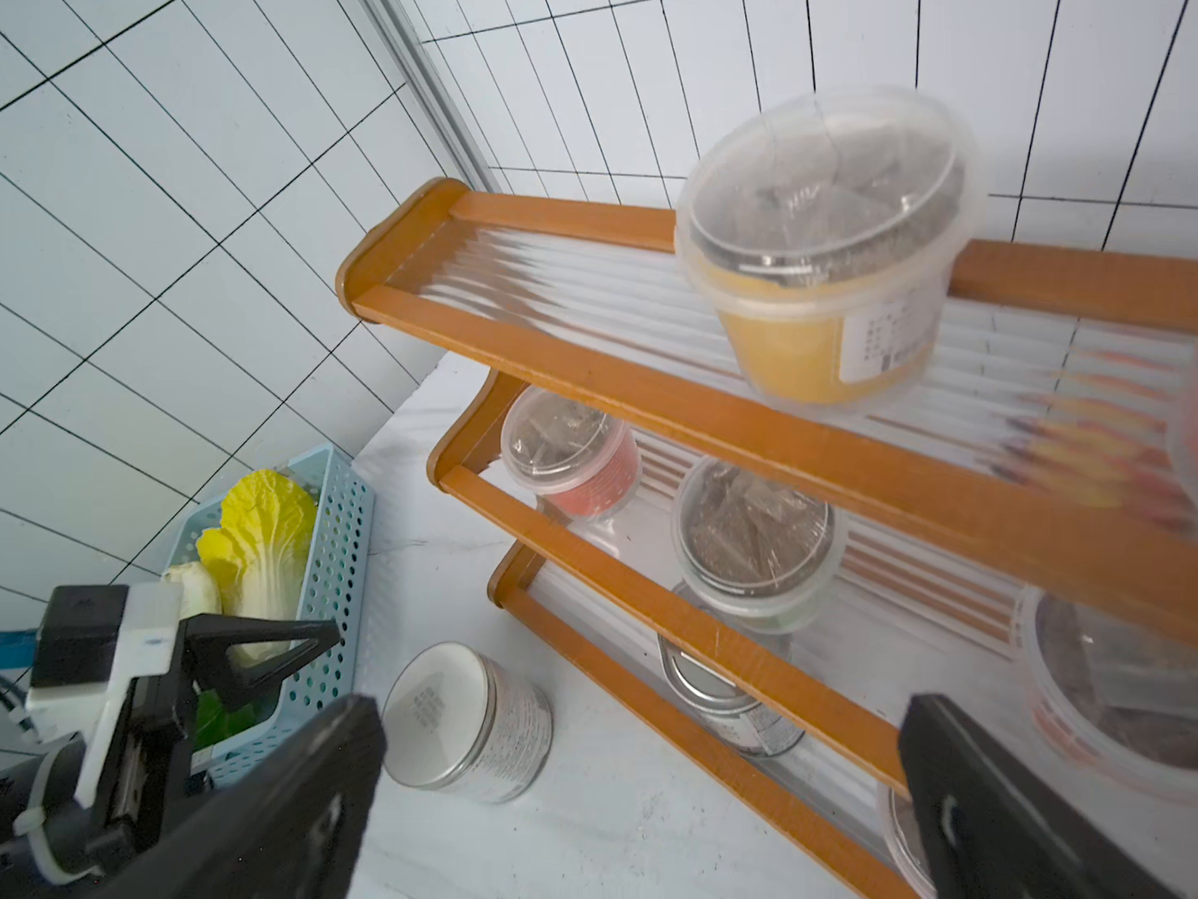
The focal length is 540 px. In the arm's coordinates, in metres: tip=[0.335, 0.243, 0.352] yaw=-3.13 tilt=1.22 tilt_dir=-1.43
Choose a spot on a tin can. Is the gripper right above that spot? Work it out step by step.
Tin can: at (465, 718)
Where the gripper would land: (700, 771)
Gap right in the picture ≈ -0.206 m
Gap up in the picture ≈ 0.074 m
Picture right, in the arm's axes = (cos(yaw), sin(yaw)) = (cos(-3.13), sin(-3.13)) = (-1.000, -0.012)
Picture up, in the arm's axes = (-sin(yaw), cos(yaw)) = (0.012, -1.000)
Move = gap right × picture right + gap up × picture up = -0.206 × (-1.000, -0.012) + 0.074 × (0.012, -1.000) = (0.207, -0.072) m
Goal = tip + move = (0.335, 0.243) + (0.207, -0.072) = (0.542, 0.171) m
Length of the move = √(0.207² + (-0.072)²) = 0.219 m
Lined up (within 0.02 m)? 0.219 ≥ 0.02, so no
